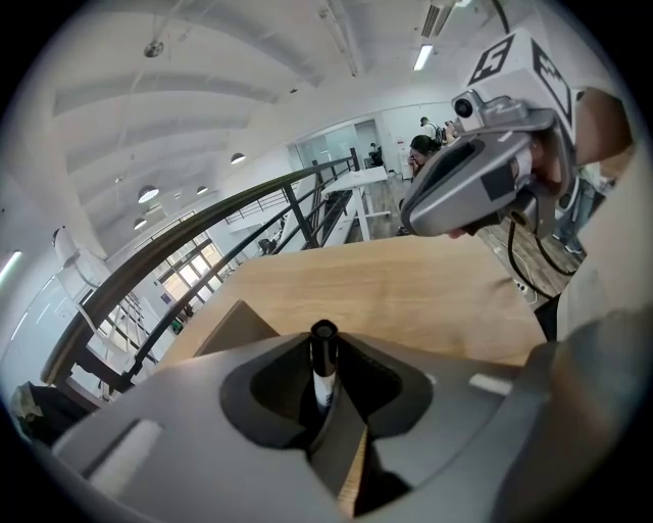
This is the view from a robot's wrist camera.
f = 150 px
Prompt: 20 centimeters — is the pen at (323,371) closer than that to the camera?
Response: yep

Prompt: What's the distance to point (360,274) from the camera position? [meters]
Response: The depth is 0.320 meters.

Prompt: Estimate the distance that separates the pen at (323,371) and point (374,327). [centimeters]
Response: Best guess: 14.8 centimeters.

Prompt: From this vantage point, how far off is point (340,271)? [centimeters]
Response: Somewhere near 34.9 centimeters.

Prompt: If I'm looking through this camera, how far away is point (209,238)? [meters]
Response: Looks like 5.360 meters.

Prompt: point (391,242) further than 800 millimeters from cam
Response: nope

